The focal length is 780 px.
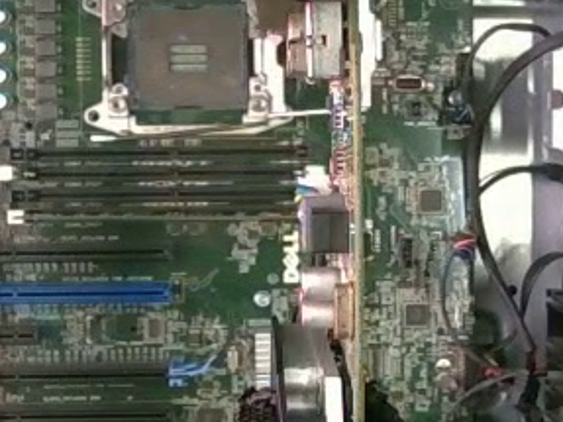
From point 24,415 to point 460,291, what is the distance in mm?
228

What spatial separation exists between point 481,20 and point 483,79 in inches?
1.23

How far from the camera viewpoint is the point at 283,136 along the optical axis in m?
0.385

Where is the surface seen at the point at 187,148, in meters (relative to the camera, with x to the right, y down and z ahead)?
(-0.047, -0.031, 0.384)

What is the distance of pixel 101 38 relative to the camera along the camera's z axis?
38.0 centimetres

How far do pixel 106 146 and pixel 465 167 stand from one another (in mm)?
180

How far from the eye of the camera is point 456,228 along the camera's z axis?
1.291 feet

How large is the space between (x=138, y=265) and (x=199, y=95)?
9.0cm

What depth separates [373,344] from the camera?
39.6 centimetres

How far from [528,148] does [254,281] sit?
16.0cm

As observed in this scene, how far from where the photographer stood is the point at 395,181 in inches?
15.38

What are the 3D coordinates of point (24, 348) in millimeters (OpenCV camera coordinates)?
(-129, 69, 389)

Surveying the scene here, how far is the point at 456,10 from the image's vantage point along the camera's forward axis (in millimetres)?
387

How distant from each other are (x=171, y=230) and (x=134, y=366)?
0.071m

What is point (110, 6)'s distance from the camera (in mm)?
375

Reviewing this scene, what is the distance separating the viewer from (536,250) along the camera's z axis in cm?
41.2

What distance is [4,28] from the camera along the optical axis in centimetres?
37.8

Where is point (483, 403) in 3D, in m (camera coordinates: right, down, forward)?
(0.103, 0.098, 0.397)
